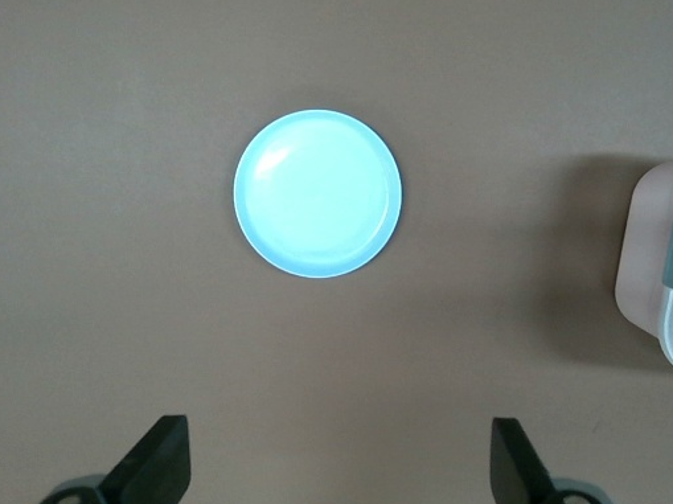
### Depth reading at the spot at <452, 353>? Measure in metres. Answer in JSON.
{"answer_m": 0.615}

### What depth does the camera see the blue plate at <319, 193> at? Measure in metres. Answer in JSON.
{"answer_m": 0.586}

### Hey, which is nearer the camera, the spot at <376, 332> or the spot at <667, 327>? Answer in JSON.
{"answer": "spot at <667, 327>"}

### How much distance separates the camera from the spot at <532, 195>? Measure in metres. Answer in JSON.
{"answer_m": 0.588}

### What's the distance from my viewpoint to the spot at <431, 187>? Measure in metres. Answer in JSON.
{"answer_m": 0.588}

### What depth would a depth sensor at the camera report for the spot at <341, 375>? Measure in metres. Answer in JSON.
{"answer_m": 0.620}

